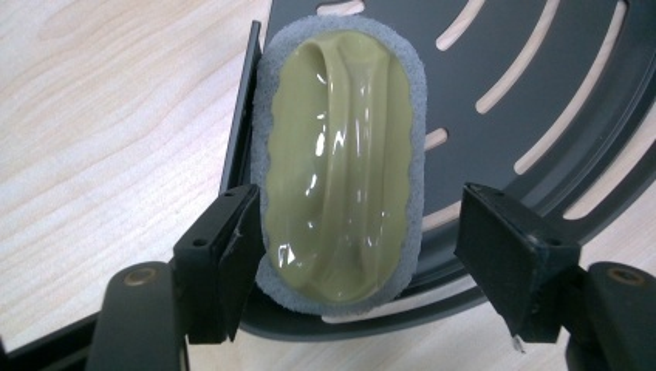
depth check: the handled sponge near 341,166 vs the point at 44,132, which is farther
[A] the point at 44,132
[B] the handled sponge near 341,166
[A]

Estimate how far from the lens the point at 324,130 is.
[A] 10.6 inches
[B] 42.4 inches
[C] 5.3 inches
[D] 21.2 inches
[C]

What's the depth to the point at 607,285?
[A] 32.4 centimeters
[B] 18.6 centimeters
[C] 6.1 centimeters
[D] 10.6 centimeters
[C]

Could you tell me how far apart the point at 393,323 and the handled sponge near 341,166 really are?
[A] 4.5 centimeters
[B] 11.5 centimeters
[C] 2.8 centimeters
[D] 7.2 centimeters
[D]

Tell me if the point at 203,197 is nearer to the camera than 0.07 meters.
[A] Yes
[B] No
[B]

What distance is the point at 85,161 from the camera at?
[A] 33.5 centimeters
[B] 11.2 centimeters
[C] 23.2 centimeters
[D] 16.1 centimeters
[D]

